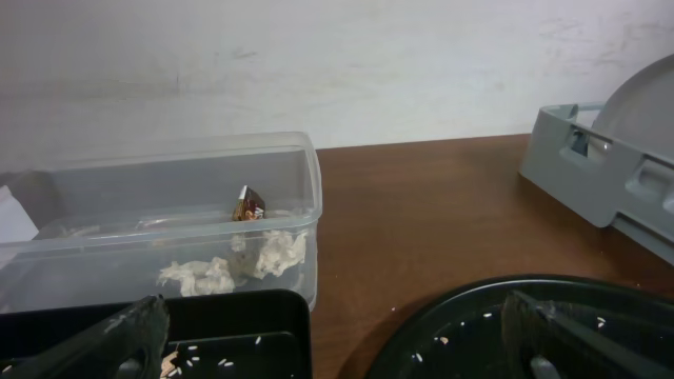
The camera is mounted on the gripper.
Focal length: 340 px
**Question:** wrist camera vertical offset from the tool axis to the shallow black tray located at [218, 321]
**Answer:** 5.8 inches down

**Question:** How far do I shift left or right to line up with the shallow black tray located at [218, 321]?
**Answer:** 3.8 inches left

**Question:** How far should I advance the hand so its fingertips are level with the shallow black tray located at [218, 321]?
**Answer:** approximately 5.2 inches

